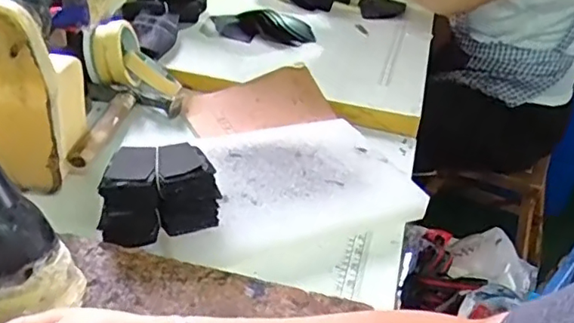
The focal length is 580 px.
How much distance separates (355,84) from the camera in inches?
37.57

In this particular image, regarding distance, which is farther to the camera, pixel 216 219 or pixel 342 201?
pixel 342 201

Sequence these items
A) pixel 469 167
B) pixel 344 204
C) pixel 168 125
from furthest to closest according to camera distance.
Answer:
pixel 469 167 > pixel 168 125 > pixel 344 204

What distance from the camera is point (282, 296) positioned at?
1.657 feet

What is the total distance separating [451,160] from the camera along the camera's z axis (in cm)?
135.4

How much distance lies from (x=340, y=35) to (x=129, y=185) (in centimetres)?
62.8

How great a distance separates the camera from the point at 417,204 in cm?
66.2

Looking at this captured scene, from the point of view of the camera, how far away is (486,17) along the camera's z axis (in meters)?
1.105

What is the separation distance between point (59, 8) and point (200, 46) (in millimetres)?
236

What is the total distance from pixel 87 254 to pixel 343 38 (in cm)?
66.8

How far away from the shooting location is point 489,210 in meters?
1.652

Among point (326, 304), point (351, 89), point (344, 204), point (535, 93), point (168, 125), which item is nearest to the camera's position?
point (326, 304)

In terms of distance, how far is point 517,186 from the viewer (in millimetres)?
1265

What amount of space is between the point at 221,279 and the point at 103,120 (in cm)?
31.8

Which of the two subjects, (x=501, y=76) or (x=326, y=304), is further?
(x=501, y=76)

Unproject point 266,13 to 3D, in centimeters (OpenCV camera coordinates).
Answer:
(-3.6, -25.4, 100.1)

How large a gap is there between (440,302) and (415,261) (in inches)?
2.99

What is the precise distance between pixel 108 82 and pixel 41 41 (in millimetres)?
232

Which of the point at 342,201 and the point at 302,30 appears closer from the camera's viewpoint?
the point at 342,201

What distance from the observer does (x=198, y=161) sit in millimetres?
556

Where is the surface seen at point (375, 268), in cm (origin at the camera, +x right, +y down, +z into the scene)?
(9.1, 11.0, 59.6)

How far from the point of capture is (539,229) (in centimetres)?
158.8

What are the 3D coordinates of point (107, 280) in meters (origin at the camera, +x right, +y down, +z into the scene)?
(-0.154, 0.102, 0.497)
